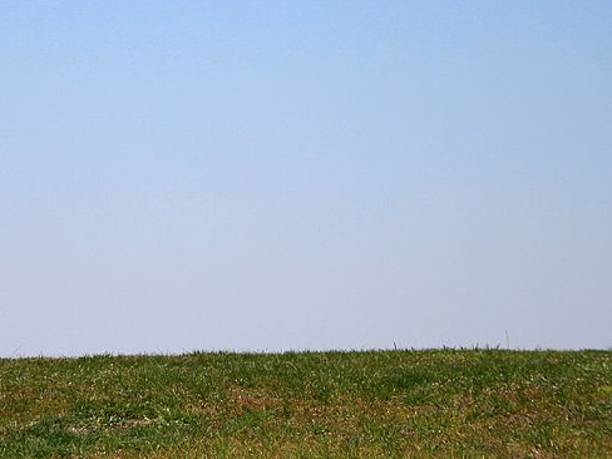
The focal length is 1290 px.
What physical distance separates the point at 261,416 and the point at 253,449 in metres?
1.82

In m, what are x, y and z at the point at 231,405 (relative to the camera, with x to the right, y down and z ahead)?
(-0.99, 2.33, 17.13)

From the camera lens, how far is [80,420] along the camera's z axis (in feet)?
54.6

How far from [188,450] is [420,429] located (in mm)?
2804

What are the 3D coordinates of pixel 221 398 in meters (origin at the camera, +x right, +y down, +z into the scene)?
(-1.15, 2.27, 17.48)

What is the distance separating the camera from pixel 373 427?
15.8 m

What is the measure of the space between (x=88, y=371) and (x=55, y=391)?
1357 mm

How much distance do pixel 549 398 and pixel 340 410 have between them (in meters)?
2.67

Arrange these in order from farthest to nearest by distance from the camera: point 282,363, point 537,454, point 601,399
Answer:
point 282,363, point 601,399, point 537,454

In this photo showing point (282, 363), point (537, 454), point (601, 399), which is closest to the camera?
point (537, 454)

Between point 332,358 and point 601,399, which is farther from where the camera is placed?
point 332,358

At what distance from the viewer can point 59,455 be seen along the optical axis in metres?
15.2

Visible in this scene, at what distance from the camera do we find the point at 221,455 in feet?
47.6

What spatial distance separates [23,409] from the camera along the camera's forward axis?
17252 millimetres

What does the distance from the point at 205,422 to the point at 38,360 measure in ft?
17.3

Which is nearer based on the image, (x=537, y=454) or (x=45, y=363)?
(x=537, y=454)

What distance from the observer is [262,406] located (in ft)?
56.2

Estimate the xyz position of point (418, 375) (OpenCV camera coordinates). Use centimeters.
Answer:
(156, 204, 1836)

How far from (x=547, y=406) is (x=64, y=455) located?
602cm

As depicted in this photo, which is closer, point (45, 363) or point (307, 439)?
point (307, 439)

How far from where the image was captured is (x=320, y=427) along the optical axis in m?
15.9

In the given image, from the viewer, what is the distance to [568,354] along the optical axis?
785 inches

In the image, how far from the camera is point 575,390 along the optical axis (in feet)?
56.2
